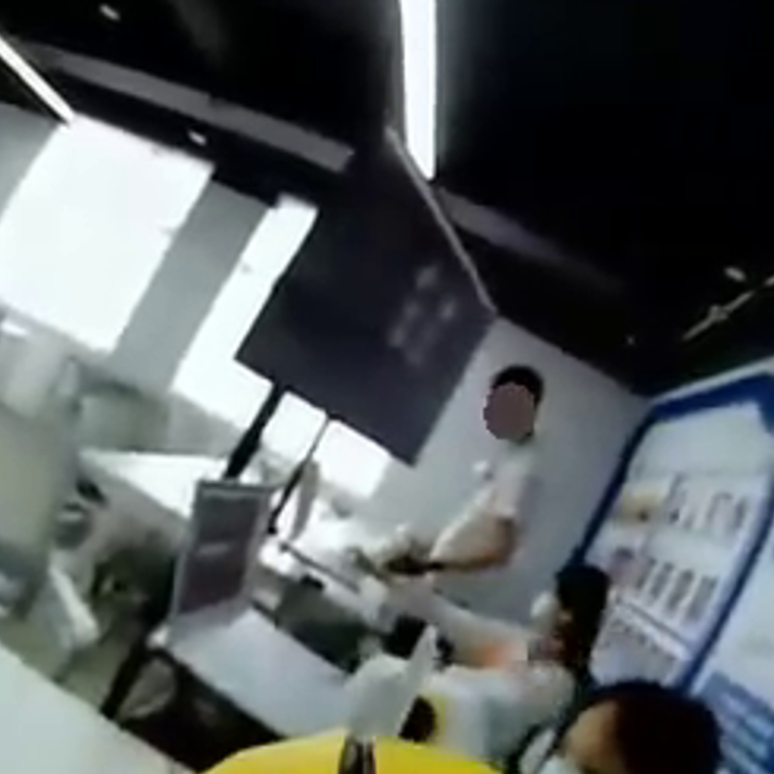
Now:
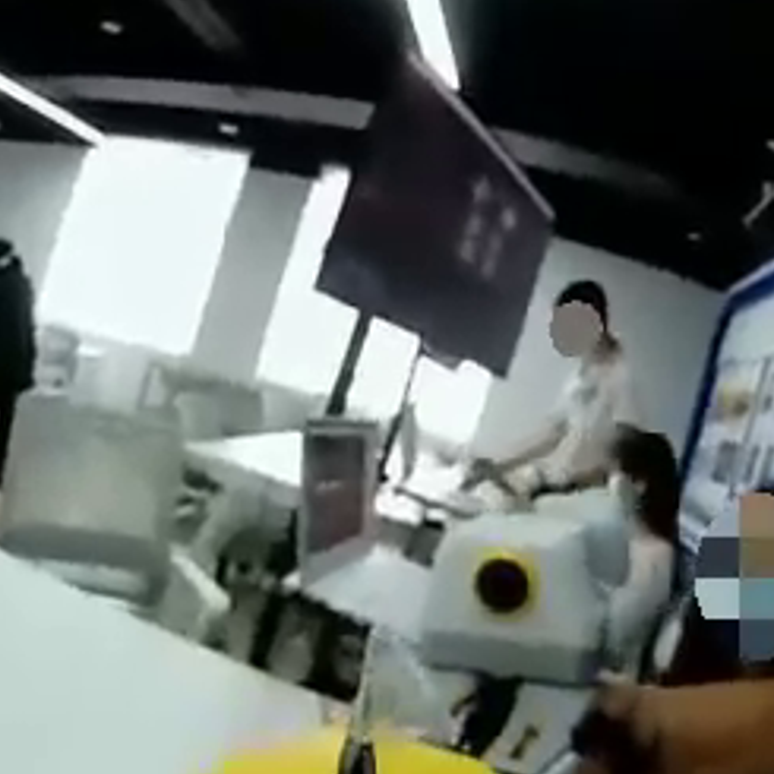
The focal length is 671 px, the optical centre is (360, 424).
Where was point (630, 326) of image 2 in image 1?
[547, 418]
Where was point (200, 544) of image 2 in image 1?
[80, 555]
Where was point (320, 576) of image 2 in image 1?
[187, 636]
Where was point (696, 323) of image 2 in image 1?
[614, 425]
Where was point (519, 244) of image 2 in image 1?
[453, 336]
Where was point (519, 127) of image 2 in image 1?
[482, 201]
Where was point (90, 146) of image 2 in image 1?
[60, 122]
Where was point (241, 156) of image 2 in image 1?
[204, 168]
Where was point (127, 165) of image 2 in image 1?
[92, 150]
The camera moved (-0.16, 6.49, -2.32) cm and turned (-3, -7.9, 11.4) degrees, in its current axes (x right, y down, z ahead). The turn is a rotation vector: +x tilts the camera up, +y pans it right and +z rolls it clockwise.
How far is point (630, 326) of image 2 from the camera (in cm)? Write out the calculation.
In image 1: (547, 418)
Lens distortion: too large to triangulate
Depth by eye ≈ 429.4 cm
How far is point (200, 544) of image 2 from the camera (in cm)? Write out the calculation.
In image 1: (80, 555)
Lens distortion: too large to triangulate
Depth by eye ≈ 229.7 cm
